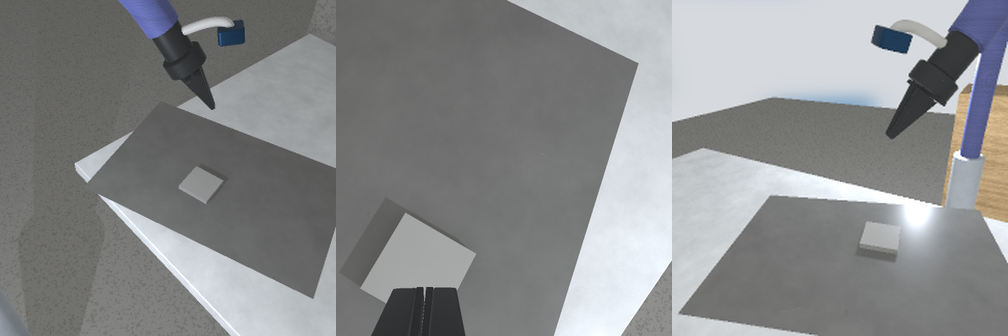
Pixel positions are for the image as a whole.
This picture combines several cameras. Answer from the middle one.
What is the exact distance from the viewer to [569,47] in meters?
0.405

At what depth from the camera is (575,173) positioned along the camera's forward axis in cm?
37.5

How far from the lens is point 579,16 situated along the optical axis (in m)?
0.417

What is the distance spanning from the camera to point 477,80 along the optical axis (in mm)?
368

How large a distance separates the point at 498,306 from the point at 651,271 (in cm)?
15.1

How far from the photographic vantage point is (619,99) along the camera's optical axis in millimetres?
407

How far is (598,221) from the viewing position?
1.216 feet

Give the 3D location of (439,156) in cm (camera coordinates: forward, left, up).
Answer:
(34.1, 5.9, 1.0)

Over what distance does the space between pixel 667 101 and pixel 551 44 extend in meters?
0.136

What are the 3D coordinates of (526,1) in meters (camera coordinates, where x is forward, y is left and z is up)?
(0.403, -0.022, 0.174)

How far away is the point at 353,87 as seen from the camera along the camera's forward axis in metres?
0.333

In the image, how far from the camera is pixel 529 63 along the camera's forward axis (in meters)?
0.387
